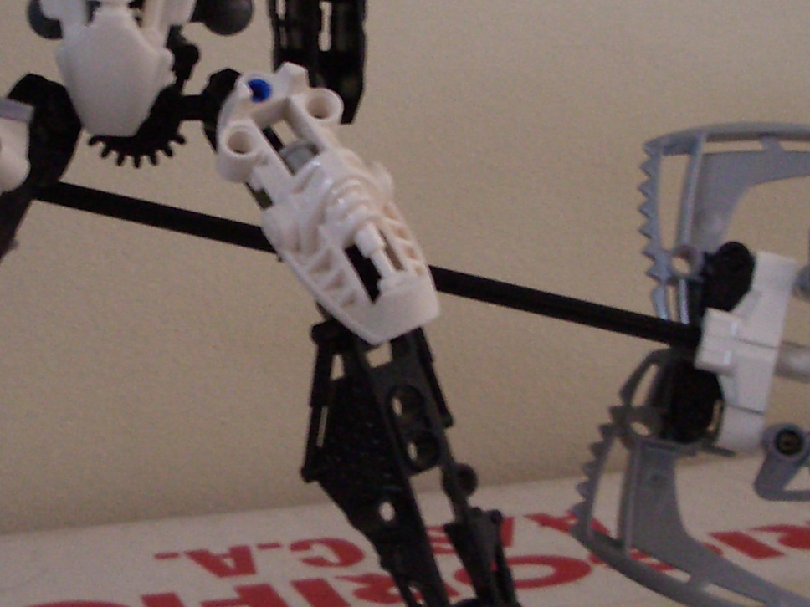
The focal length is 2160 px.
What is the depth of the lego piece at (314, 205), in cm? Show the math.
Edge pixels: (241, 75), (407, 333)
True span ≈ 5.1 cm
Apparent span = √((407 − 241)² + (333 − 75)²) = 307 px
Distance from the camera = focal length × true span / apparent span = 2160 × 5.1 / 307 = 35.9 cm
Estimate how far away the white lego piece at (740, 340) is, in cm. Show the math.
Edge pixels: (760, 251), (717, 447)
True span ≈ 3.5 cm
Apparent span = √((760 − 717)² + (447 − 251)²) = 201 px
Distance from the camera = focal length × true span / apparent span = 2160 × 3.5 / 201 = 37.6 cm
